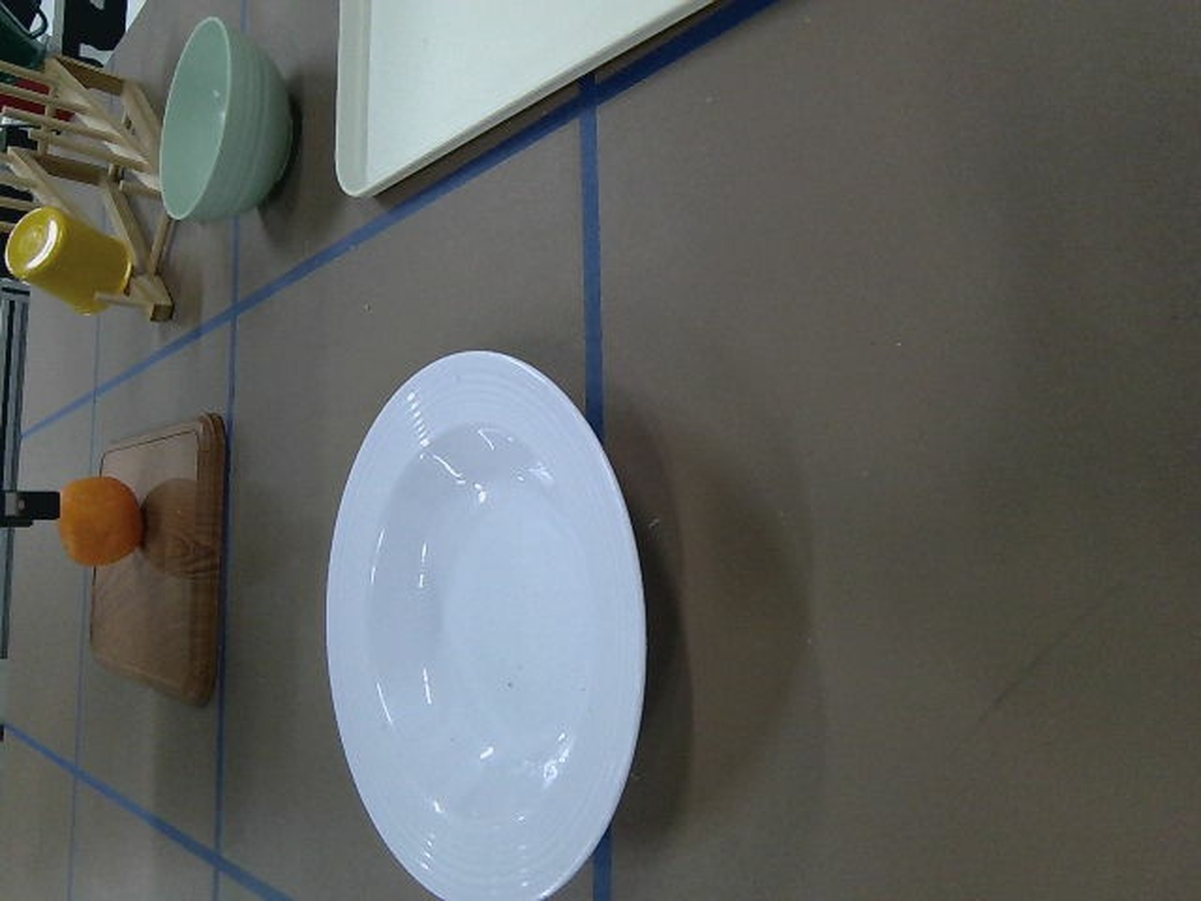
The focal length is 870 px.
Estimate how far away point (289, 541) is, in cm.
56.2
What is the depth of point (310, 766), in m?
0.52
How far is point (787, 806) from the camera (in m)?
0.28
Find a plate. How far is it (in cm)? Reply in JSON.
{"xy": [485, 618], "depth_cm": 38.6}
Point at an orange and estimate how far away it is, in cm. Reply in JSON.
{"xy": [102, 526], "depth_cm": 71.4}
